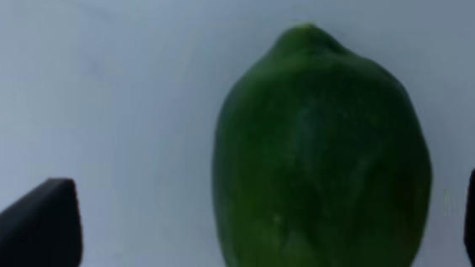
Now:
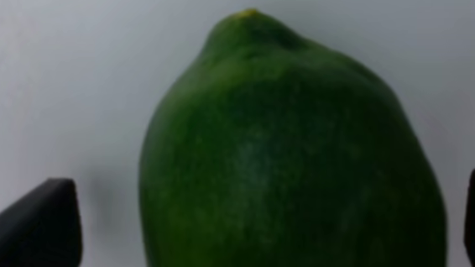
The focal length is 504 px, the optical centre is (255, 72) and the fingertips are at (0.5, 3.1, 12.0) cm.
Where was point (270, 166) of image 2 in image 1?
[317, 122]
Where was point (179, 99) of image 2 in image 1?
[257, 77]
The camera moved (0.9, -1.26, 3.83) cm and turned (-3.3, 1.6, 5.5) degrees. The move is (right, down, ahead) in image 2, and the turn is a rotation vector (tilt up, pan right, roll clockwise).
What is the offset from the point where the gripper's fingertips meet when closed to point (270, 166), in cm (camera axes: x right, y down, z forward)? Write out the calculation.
Match in image 1: (317, 122)
Lens distortion: small
Without the rotation = (317, 122) rotated by (3.3, -1.6, -5.5) degrees = (306, 87)
Shift in y = 87 - 166 = -79 px
Pixels from centre = 87 - 72 = 15 px
Depth = (focal length × move down - pixels from centre × move ahead) / shift = (504 × (-1.26) - 15 × 3.83) / (-79) = (-635.04 - 57.45) / (-79) = -692.49 / (-79) = 8.8 cm
Right of the camera = (x - centre x) × depth / focal length = (270 - 255) × 8.8 / 504 = 0.3 cm
Down from the camera = (y - centre y) × depth / focal length = (166 - 72) × 8.8 / 504 = 1.6 cm
Offset = (right, down, depth) - fingertips = (0.3, 1.6, 8.8) - (0.5, 3.1, 12.0) = (-0.2, -1.5, -3.2) cm
Between the fingers? no
